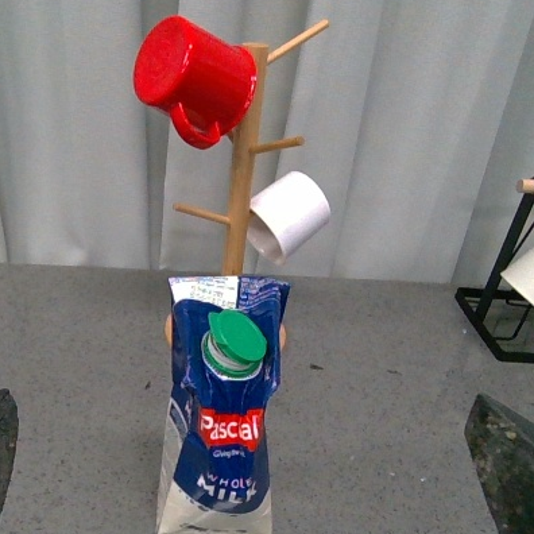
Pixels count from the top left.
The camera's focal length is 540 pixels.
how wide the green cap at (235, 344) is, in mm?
Approximately 30 mm
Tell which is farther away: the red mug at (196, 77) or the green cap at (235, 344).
The red mug
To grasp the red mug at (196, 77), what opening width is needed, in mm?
Approximately 90 mm
